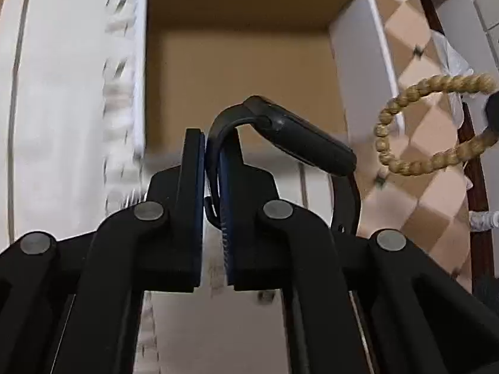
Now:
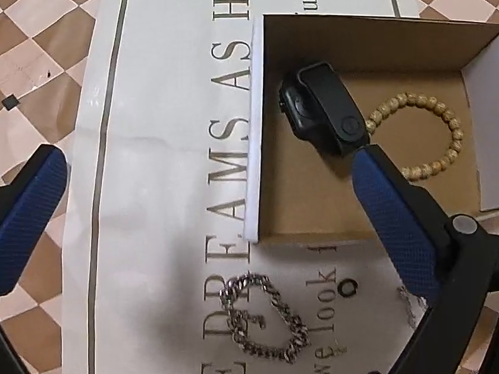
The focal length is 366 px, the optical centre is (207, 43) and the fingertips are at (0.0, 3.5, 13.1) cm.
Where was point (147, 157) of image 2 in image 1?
[52, 93]
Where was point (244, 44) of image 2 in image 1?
[133, 0]
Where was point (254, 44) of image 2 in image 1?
out of view
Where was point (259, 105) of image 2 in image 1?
[141, 46]
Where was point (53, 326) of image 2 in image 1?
out of view
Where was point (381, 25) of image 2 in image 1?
out of view
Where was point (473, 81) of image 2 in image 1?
[337, 36]
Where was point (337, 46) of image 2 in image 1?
[213, 4]
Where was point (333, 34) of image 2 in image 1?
out of view
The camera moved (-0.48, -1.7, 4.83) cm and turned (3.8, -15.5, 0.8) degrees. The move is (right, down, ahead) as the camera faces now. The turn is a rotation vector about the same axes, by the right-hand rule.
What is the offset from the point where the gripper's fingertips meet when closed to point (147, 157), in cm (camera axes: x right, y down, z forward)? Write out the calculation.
Same point in image 1: (52, 93)
Lens distortion: noticeable, but triangulation still works here
Without the rotation = (52, 93) rotated by (-3.8, 15.5, -0.8) degrees = (159, 115)
Parallax in y = 115 - 157 = -42 px
Pixels from centre = 115 - 43 = 72 px
Depth = (focal length * move down - pixels from centre * move ahead) / parallax = (366 * (-1.7) - 72 * 4.83) / (-42) = (-622.2 - 347.76) / (-42) = -969.96 / (-42) = 23.1 cm
Right of the camera: about -4.0 cm
Down from the camera: about 7.5 cm
Offset = (right, down, depth) - fingertips = (-4.0, 7.5, 23.1) - (0.0, 3.5, 13.1) = (-4.0, 4.0, 10.0) cm
Between the fingers? no
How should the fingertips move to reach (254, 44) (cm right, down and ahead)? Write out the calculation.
Same point in image 1: out of view, so can't triangulate
Depth by eye: about 18.7 cm
Right of the camera = (x - centre x) * depth / focal length = (254 - 207) * 18.7 / 366 = 2.4 cm
Down from the camera = (y - centre y) * depth / focal length = (44 - 43) * 18.7 / 366 = 0.1 cm
Offset = (right, down, depth) - fingertips = (2.4, 0.1, 18.7) - (0.0, 3.5, 13.1) = (2.4, -3.4, 5.6) cm
Between the fingers? no
